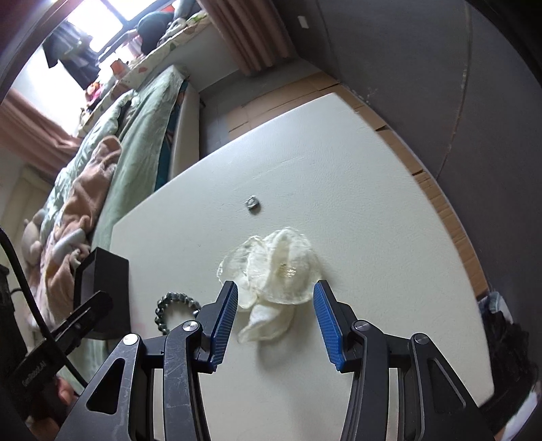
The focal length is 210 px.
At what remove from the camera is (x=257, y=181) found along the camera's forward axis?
0.21 m

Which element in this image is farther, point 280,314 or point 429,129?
point 429,129

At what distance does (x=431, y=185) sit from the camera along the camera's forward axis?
53.2cm

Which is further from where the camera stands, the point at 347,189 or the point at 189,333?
the point at 347,189

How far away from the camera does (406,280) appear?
121 mm

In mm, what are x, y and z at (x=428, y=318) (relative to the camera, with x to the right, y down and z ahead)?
(105, 58, 104)

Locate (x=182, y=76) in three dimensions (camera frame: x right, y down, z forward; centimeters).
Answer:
(-61.6, -105.5, 100.9)

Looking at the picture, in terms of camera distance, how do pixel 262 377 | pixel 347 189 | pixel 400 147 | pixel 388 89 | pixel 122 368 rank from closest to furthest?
pixel 122 368 → pixel 262 377 → pixel 347 189 → pixel 388 89 → pixel 400 147

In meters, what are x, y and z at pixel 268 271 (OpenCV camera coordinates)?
(-0.004, 0.027, 0.147)

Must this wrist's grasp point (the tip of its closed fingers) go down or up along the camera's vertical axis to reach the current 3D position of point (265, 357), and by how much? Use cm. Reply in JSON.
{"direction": "down", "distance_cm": 5.9}

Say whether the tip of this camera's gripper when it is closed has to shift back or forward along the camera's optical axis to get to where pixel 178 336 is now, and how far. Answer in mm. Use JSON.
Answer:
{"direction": "back", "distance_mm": 61}

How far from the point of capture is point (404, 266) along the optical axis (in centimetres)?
12.5

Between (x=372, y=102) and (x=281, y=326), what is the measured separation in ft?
3.05

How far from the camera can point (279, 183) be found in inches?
7.70

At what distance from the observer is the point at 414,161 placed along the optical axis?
1.907ft

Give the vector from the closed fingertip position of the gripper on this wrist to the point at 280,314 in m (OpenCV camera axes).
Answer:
(0.003, 0.022, 0.012)

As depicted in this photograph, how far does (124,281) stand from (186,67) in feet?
5.26

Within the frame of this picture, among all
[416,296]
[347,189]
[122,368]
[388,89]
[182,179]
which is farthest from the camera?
[388,89]

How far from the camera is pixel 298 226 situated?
6.77 inches

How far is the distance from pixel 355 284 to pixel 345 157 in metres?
0.11

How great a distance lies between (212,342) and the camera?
0.07 meters

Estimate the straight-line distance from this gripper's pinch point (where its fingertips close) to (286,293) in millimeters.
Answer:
17

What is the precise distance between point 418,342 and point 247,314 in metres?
0.13

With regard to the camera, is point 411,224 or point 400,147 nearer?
point 411,224

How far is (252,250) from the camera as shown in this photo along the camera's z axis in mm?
173

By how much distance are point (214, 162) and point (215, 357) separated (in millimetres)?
236

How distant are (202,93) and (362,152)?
1.67 meters
